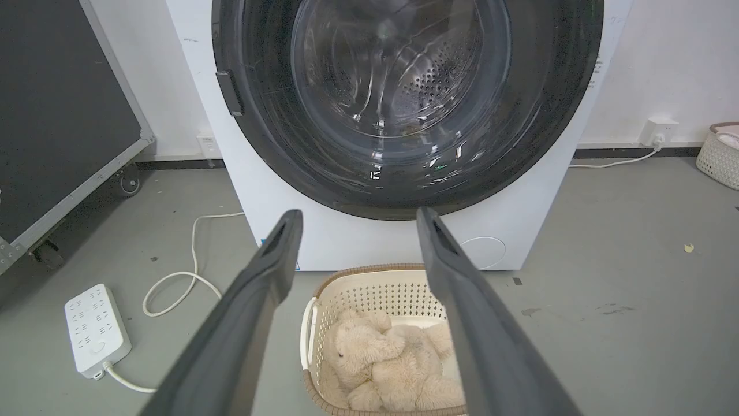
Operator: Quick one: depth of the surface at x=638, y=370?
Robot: Approximately 19.7 inches.
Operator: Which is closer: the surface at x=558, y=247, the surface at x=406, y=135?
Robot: The surface at x=406, y=135.
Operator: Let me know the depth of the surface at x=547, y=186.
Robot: Approximately 19.9 inches.
